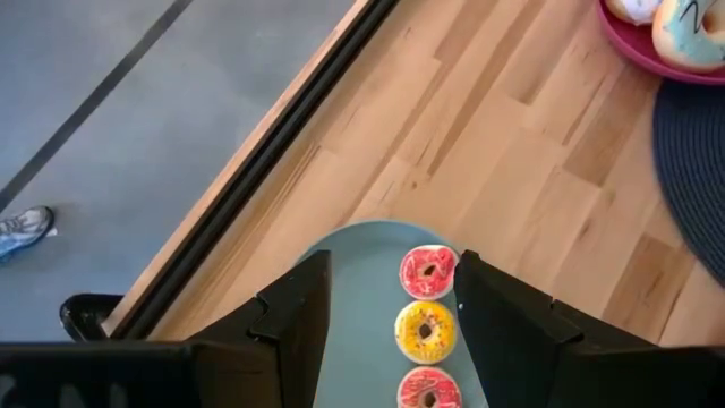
Say the depth of point (177, 17). Give it in centimeters. Leave out the unit. -> 160
Say the depth of point (219, 108). Give it in centimeters. Leave out the unit. -> 144
Say the depth of point (210, 178). Give it in centimeters. Leave out the unit. -> 135
Say the depth of point (594, 279). Give it in centimeters. Leave out the unit. -> 30
